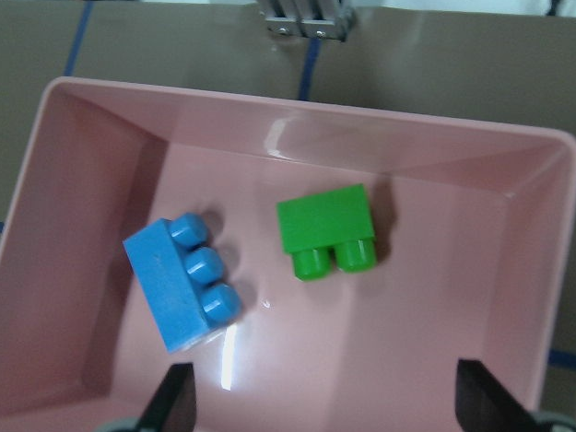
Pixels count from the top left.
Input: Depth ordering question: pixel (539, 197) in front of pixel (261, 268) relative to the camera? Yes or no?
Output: yes
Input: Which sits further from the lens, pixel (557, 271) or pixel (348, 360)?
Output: pixel (348, 360)
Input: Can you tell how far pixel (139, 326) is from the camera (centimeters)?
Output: 35.8
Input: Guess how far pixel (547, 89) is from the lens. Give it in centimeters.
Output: 29.9
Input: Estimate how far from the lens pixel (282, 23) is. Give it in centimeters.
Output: 34.3
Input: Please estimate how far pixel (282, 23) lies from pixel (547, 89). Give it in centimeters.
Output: 20.3
